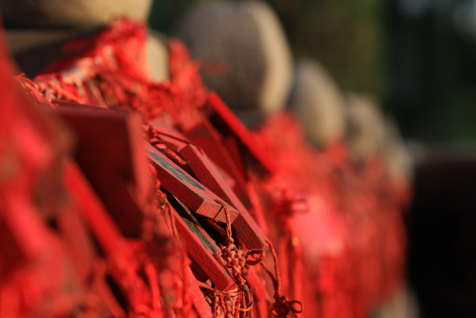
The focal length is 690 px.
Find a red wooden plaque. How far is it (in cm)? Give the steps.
Pixel: (225, 193)
Edges: (186, 146), (262, 247)
Span in pixels = sqrt((262 - 186)^2 + (247 - 146)^2) = 126 px
Actual span ≈ 9.5 cm
Distance from the camera = focal length * actual span / span in pixels = 690 * 9.5 / 126 = 52.0 cm
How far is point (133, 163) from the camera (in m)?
0.400
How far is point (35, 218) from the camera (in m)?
0.358
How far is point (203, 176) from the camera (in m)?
0.520
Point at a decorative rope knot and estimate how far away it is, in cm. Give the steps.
Pixel: (236, 254)
Edges: (217, 200), (244, 287)
Span in pixels = sqrt((244 - 217)^2 + (287 - 200)^2) = 91 px
Actual span ≈ 6.3 cm
Distance from the camera = focal length * actual span / span in pixels = 690 * 6.3 / 91 = 47.8 cm
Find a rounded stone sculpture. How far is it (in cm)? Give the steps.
Pixel: (318, 103)
Edges: (304, 60), (330, 141)
Span in pixels = sqrt((330 - 304)^2 + (141 - 60)^2) = 85 px
Actual span ≈ 20.6 cm
Distance from the camera = focal length * actual span / span in pixels = 690 * 20.6 / 85 = 167.2 cm
